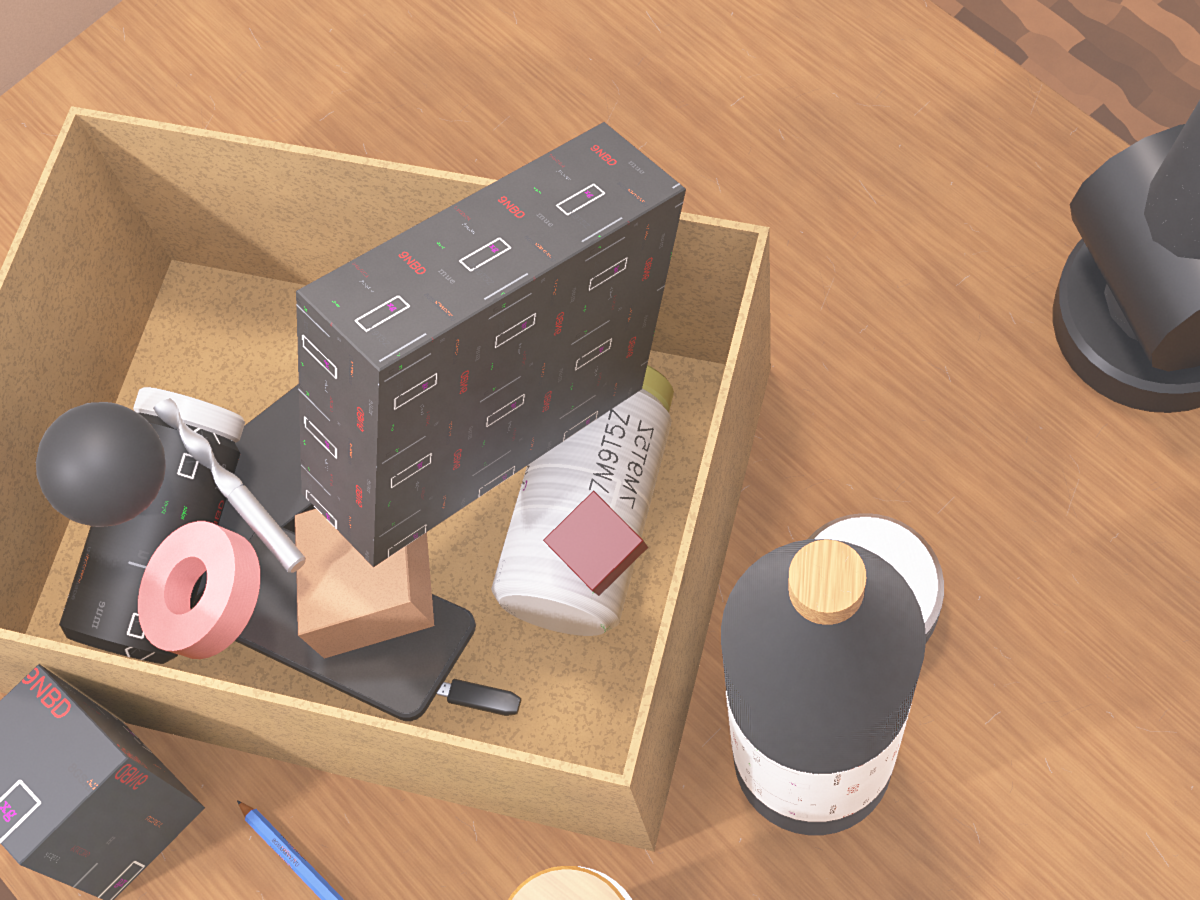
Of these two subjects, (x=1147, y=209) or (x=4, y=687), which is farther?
(x=4, y=687)

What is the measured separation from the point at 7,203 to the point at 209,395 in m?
0.214

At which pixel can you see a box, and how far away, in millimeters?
(357, 591), 927 millimeters

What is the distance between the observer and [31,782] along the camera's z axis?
0.861 meters

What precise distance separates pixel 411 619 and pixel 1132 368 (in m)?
0.435

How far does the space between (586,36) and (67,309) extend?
393mm

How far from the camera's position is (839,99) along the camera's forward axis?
1.122m

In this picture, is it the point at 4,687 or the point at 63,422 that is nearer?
the point at 63,422

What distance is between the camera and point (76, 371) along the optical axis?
102.5cm

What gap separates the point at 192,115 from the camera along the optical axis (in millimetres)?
1166

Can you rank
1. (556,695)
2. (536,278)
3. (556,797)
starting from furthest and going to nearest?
(556,695), (556,797), (536,278)

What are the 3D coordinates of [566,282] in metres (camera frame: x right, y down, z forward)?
(-0.016, -0.080, 0.824)

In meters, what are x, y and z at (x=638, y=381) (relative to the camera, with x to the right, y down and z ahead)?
(0.021, -0.038, 0.961)

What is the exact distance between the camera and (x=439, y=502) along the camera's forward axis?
0.883 metres

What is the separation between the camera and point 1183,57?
1.898 m

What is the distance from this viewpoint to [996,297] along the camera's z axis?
3.464 feet

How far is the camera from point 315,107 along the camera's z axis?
3.802ft

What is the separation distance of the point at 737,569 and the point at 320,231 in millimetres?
318

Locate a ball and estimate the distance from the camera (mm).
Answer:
(100, 464), 889 mm
